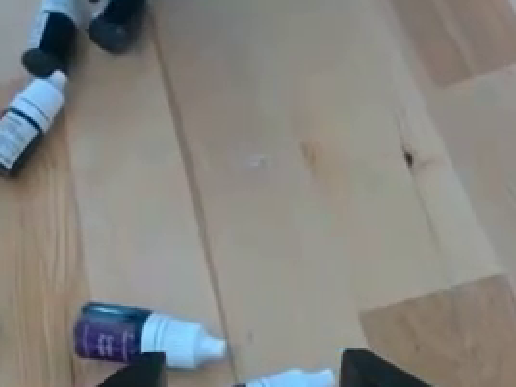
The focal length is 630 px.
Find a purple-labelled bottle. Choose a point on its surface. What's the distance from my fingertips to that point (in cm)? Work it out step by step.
Where the fingertips would meet: pixel (258, 383), depth ≈ 11.0 cm
Purple-labelled bottle: pixel (116, 332), depth ≈ 19.8 cm
Ahead = object depth − fingertip depth = 19.8 − 11.0 = 8.8 cm
Right of the fingertips ≈ -3.7 cm
Down from the fingertips ≈ -0.1 cm
Total distance = √(ahead² + right² + down²) = √(8.8² + (-3.7)² + (-0.1)²) = 9.5 cm
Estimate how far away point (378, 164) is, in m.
0.219
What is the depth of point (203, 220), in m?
0.226
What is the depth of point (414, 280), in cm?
20.0
